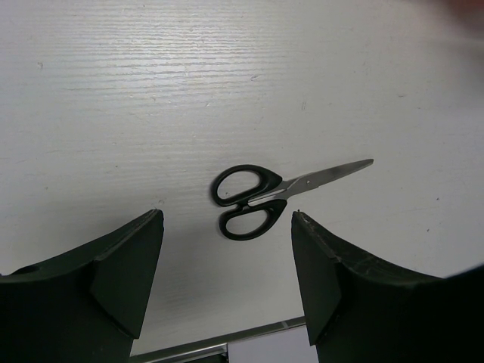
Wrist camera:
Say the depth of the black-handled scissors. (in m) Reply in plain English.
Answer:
Approximately 0.255 meters.
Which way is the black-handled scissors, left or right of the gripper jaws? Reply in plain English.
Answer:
My answer: right.
